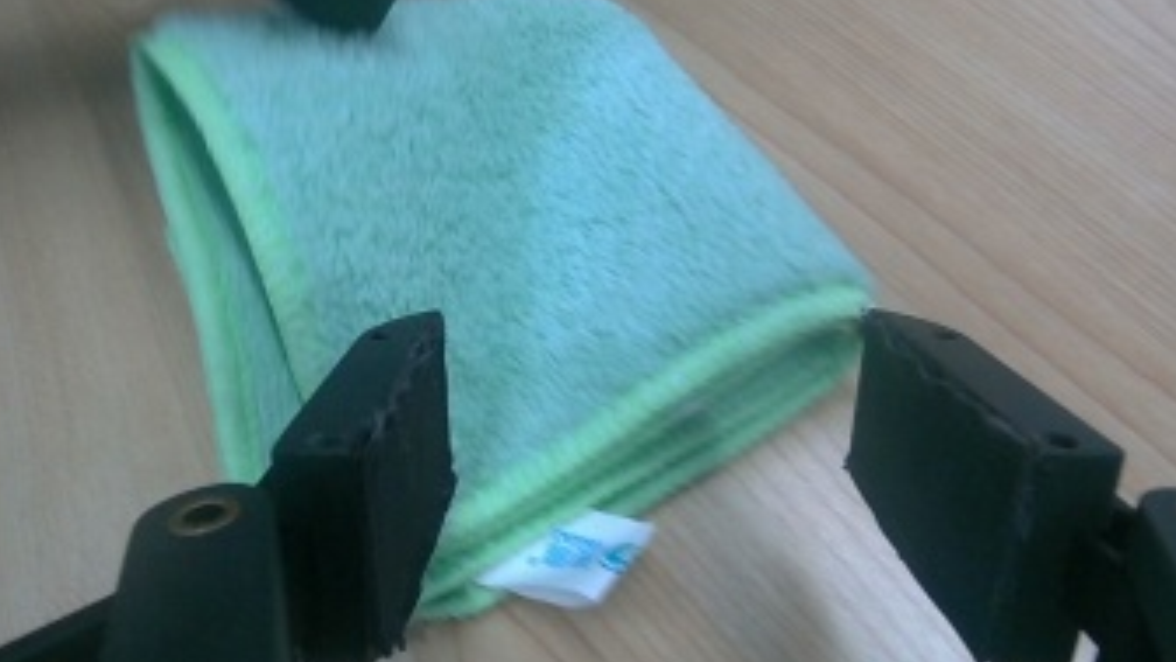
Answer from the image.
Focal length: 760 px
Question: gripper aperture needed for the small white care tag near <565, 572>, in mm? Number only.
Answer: 14

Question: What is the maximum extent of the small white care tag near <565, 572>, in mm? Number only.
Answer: 24

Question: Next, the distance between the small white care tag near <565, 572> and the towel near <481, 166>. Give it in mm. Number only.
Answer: 85

